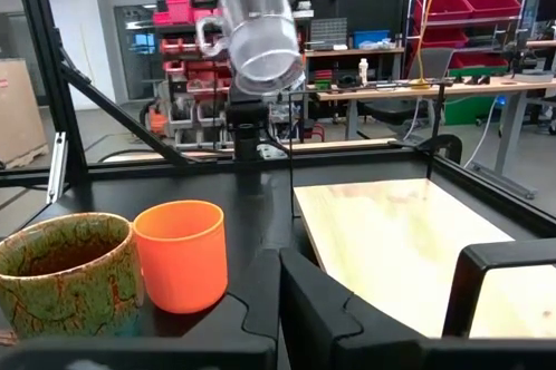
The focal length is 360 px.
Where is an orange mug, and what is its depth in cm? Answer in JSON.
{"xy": [181, 254], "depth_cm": 31.8}
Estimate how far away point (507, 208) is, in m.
0.514
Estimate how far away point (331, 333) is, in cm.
6.0
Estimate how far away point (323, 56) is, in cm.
374.3
